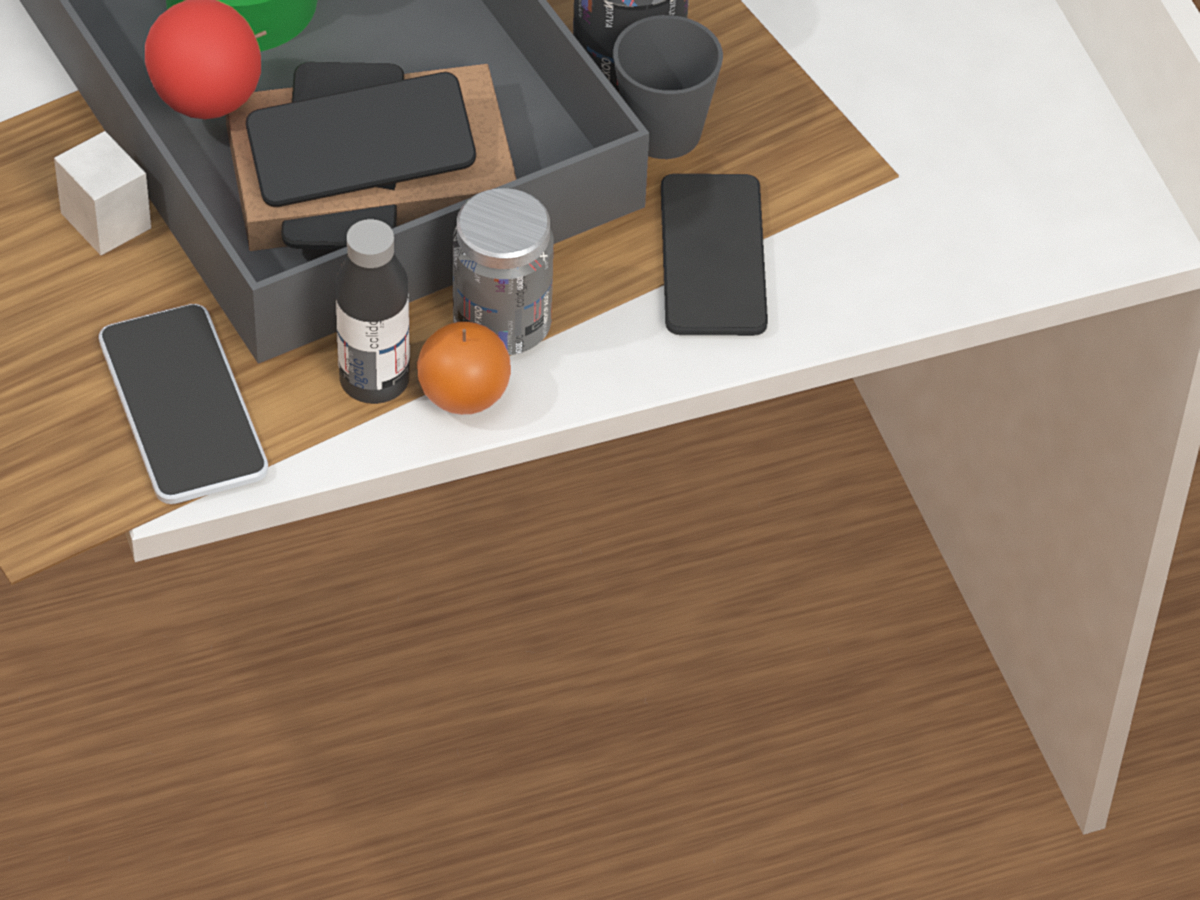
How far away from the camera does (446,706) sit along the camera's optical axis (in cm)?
320.6

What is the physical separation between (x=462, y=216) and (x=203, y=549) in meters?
0.923

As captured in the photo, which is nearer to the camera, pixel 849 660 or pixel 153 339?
pixel 153 339

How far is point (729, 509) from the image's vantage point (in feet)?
10.982

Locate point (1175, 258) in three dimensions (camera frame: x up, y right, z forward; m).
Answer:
(0.133, 0.399, 2.588)

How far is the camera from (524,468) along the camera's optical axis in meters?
3.370

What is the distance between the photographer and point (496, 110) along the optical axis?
102.66 inches

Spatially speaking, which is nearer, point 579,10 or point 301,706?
point 579,10

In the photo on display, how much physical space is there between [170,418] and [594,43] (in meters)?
0.425

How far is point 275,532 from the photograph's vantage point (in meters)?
3.317

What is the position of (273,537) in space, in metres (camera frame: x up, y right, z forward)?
(-0.078, -0.290, 3.313)

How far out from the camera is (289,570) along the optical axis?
3291 millimetres

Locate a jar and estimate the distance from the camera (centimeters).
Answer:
[504,267], 243.9 centimeters

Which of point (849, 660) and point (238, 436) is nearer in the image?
point (238, 436)

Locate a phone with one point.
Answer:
(183,404)

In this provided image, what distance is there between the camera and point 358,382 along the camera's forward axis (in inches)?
97.23

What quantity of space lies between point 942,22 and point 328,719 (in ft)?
2.836

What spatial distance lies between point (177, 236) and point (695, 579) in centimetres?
86.4

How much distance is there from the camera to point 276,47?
268.3 cm
